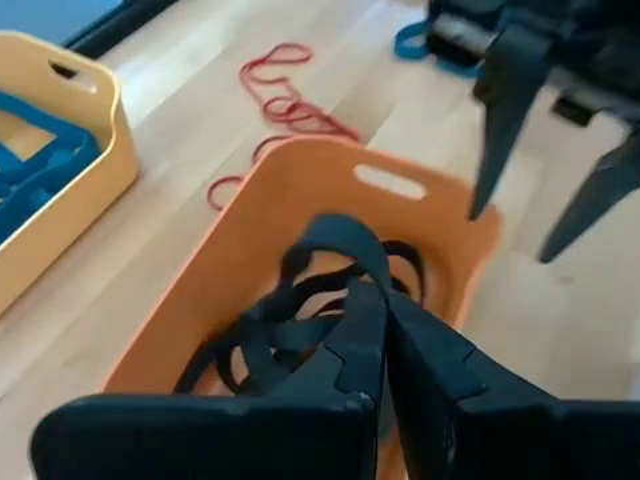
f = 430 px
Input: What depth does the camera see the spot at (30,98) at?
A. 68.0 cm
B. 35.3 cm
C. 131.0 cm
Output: B. 35.3 cm
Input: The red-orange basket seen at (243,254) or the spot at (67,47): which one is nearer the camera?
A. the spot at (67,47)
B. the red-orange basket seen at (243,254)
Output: B. the red-orange basket seen at (243,254)
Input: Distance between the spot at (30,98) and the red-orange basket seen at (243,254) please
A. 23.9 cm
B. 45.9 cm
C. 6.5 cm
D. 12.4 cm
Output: A. 23.9 cm
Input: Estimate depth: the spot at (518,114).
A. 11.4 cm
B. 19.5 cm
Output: B. 19.5 cm
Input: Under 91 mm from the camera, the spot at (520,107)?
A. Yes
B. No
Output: B. No
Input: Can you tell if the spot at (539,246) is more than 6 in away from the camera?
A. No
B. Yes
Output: B. Yes
